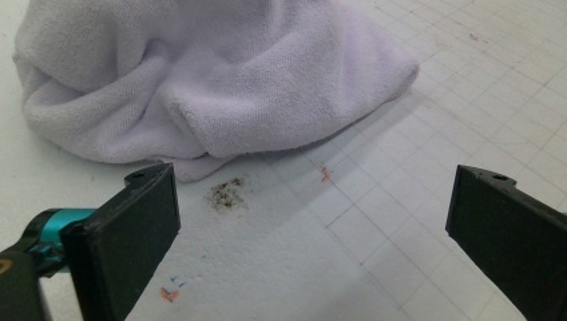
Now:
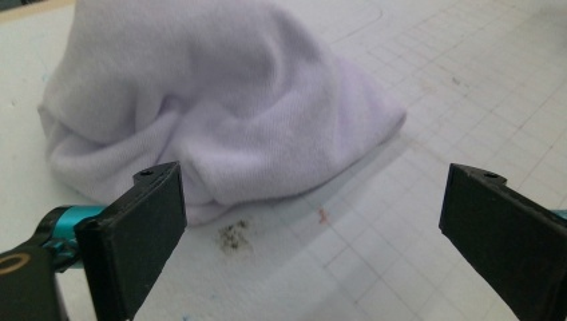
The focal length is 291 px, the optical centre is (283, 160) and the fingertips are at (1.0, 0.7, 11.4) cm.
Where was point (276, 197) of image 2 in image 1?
[273, 150]
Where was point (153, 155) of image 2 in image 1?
[138, 104]
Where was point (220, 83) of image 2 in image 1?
[211, 23]
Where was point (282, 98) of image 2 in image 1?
[281, 39]
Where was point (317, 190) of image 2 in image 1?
[320, 147]
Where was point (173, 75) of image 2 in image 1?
[156, 8]
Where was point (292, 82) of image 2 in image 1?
[292, 22]
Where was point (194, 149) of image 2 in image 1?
[181, 93]
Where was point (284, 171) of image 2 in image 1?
[282, 119]
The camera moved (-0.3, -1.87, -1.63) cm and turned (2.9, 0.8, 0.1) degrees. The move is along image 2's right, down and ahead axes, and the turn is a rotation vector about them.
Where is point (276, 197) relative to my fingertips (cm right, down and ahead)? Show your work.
Match in image 1: (273, 150)
Lens distortion: small
With the camera's turn undone = (273, 150) rotated by (-2.9, -0.8, -0.1) degrees = (269, 165)
Shift in y = 165 - 197 = -32 px
Pixels from centre = 165 - 160 = 5 px
Depth = (focal length * move down - pixels from centre * move ahead) / shift = (291 * (-1.87) - 5 * (-1.63)) / (-32) = (-544.17 - (-8.15)) / (-32) = -536.02 / (-32) = 16.8 cm
Right of the camera = (x - centre x) * depth / focal length = (276 - 283) * 16.8 / 291 = -0.4 cm
Down from the camera = (y - centre y) * depth / focal length = (197 - 160) * 16.8 / 291 = 2.1 cm
Offset = (right, down, depth) - fingertips = (-0.4, 2.1, 16.8) - (1.0, 0.7, 11.4) = (-1.4, 1.4, 5.4) cm
Between the fingers? no
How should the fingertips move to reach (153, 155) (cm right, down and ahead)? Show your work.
Match in image 1: (138, 104)
Lens distortion: small
With the camera's turn undone = (138, 104) rotated by (-2.9, -0.8, -0.1) degrees = (134, 119)
Shift in y = 119 - 155 = -36 px
Pixels from centre = 119 - 160 = -41 px
Depth = (focal length * move down - pixels from centre * move ahead) / shift = (291 * (-1.87) - (-41) * (-1.63)) / (-36) = (-544.17 - 66.83) / (-36) = -611 / (-36) = 17.0 cm
Right of the camera = (x - centre x) * depth / focal length = (153 - 283) * 17.0 / 291 = -7.6 cm
Down from the camera = (y - centre y) * depth / focal length = (155 - 160) * 17.0 / 291 = -0.3 cm
Offset = (right, down, depth) - fingertips = (-7.6, -0.3, 17.0) - (1.0, 0.7, 11.4) = (-8.6, -1.0, 5.6) cm
Between the fingers? no
